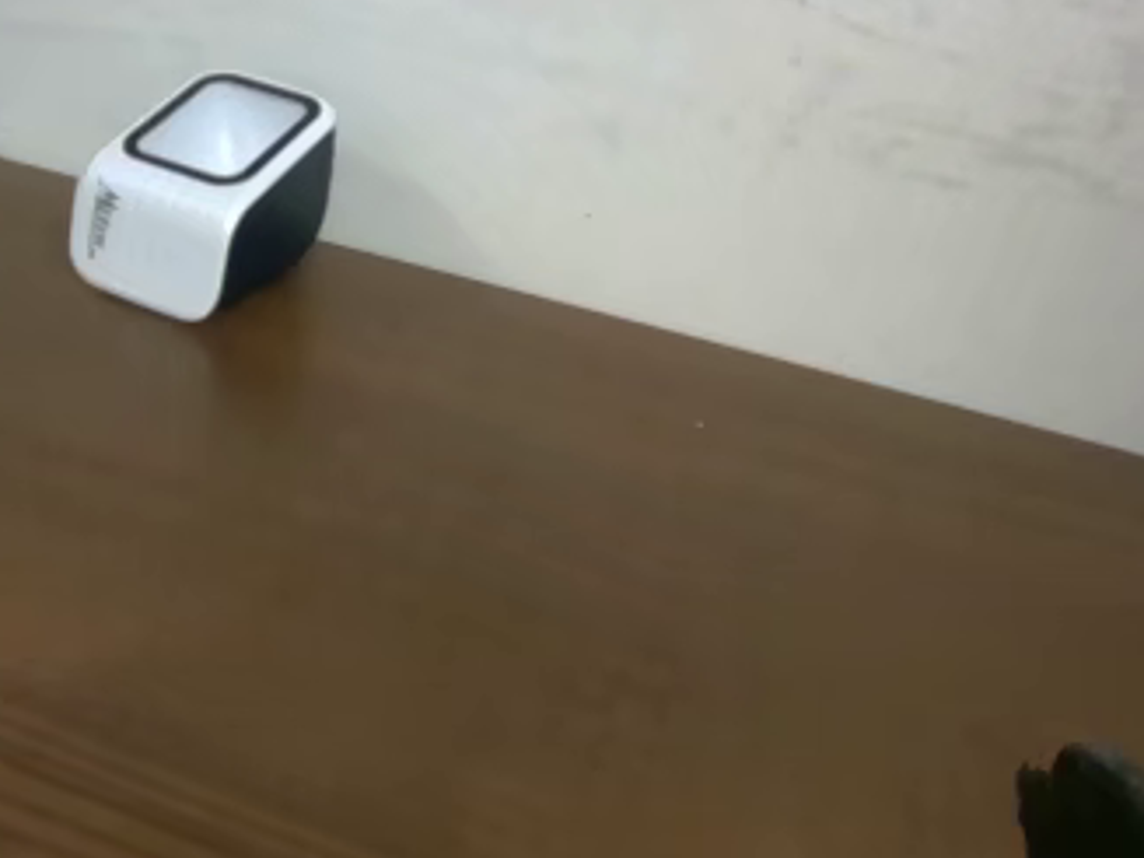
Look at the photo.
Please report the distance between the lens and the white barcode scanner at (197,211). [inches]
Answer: 20.6 in
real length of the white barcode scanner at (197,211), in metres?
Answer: 0.146 m
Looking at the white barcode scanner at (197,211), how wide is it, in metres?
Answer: 0.103 m
